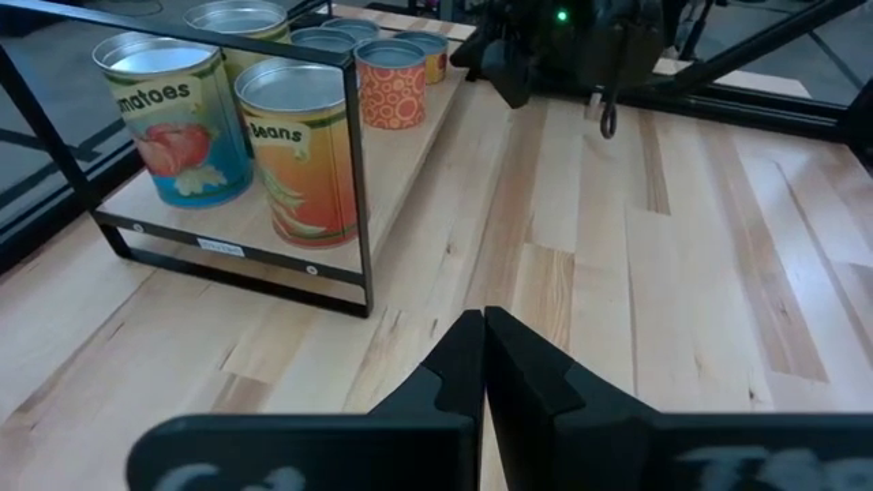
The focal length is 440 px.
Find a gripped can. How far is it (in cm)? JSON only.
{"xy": [389, 59], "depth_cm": 39.2}
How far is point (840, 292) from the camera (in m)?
0.366
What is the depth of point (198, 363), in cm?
28.1
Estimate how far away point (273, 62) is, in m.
0.257
